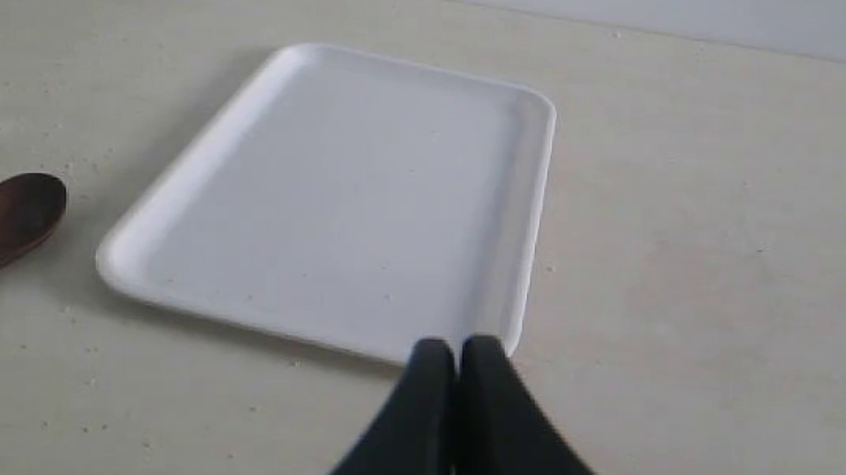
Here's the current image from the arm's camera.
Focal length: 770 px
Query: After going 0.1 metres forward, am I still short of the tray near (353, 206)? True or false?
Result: True
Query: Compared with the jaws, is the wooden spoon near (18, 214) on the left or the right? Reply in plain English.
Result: For the wooden spoon near (18, 214), it's left.
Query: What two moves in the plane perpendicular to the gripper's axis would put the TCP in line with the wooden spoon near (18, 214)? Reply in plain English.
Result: Move 0.208 metres left and 0.070 metres down.
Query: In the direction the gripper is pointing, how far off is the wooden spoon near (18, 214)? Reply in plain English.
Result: Approximately 0.243 metres.
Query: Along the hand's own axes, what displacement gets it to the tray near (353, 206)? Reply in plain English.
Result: Move the gripper 0.056 metres left, 0.085 metres down and 0.288 metres forward.
